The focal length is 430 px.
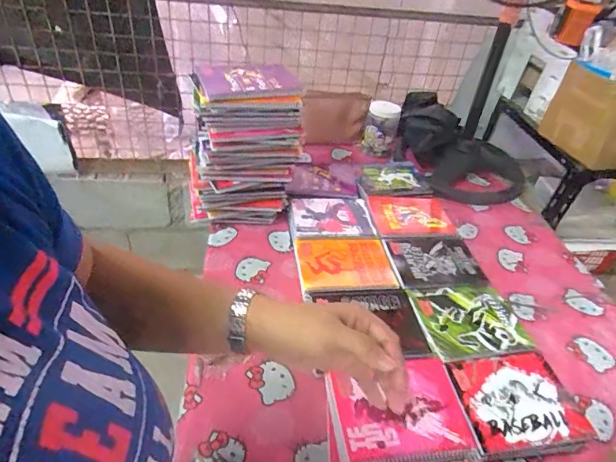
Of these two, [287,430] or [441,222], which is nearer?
[287,430]

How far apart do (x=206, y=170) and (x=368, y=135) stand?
61.6 centimetres

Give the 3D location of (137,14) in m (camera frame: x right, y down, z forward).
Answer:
(-0.475, -0.605, 1.194)

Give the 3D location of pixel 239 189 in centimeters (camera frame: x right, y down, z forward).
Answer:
(-15.4, -9.4, 96.4)

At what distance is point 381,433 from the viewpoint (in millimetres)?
635

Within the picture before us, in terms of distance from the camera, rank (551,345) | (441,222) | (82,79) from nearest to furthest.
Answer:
1. (551,345)
2. (441,222)
3. (82,79)

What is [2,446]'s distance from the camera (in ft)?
0.611

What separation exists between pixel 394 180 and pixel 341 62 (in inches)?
17.73

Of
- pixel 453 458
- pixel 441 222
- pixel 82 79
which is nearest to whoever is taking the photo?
pixel 453 458

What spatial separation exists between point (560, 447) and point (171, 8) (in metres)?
1.344

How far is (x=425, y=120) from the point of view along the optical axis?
4.551ft

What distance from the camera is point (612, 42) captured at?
3.589 ft

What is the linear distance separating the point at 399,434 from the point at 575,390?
37.8 cm

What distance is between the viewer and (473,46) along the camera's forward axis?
1421mm

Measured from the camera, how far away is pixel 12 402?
0.200 metres

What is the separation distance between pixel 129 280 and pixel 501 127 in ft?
4.702

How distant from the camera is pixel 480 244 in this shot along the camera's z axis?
1.084 meters

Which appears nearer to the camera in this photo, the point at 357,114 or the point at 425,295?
the point at 425,295

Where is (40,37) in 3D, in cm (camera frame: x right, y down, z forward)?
(-75.8, -54.9, 121.3)

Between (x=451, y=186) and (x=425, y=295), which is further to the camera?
(x=451, y=186)

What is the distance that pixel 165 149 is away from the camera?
146.7 centimetres

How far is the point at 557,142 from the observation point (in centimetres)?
118.4

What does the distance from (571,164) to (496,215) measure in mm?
232
